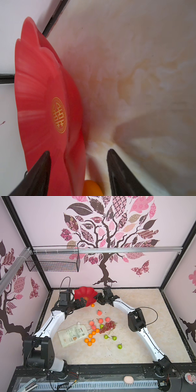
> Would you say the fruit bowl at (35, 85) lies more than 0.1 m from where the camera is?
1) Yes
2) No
1
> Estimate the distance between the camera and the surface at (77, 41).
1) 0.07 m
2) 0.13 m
2
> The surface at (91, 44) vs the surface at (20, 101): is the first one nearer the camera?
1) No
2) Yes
2
